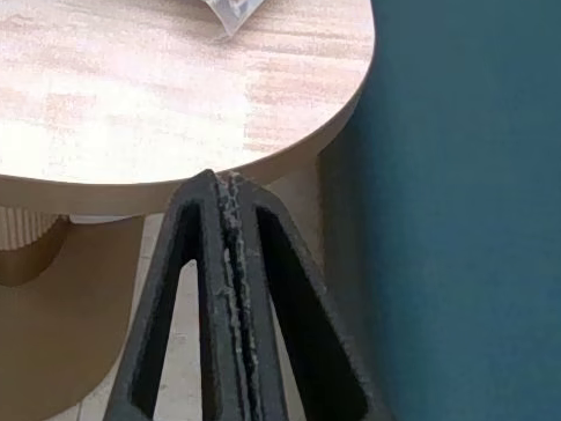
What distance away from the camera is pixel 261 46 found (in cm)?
37.9

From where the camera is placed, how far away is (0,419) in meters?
0.928

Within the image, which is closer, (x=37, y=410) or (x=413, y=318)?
(x=413, y=318)

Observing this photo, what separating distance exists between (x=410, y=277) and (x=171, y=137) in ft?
1.424

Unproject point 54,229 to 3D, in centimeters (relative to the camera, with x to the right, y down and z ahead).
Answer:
(-34.0, 2.7, 107.8)

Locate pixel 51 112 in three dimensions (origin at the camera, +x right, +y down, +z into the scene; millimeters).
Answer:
(-102, -44, 318)

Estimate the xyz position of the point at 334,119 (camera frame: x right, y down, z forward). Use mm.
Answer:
(23, -42, 356)

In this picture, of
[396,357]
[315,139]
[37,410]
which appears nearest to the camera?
[315,139]

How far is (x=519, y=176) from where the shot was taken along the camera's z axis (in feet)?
2.725

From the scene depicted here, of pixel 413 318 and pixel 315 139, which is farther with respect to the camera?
pixel 413 318

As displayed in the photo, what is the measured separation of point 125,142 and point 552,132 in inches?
26.84

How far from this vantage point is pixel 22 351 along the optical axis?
0.998 m

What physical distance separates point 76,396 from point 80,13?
28.29 inches

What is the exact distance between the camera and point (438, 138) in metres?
0.849

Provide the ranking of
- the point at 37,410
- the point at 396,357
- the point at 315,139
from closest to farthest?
the point at 315,139 < the point at 396,357 < the point at 37,410

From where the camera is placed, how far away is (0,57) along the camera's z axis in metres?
0.336

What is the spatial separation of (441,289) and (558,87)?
37.3 centimetres

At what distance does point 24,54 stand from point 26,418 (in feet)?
2.371

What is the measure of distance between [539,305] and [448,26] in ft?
1.413

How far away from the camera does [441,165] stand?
0.820 m

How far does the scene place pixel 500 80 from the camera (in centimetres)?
94.0

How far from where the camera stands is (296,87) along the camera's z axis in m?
0.362

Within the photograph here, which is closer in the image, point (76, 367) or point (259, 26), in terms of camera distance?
point (259, 26)
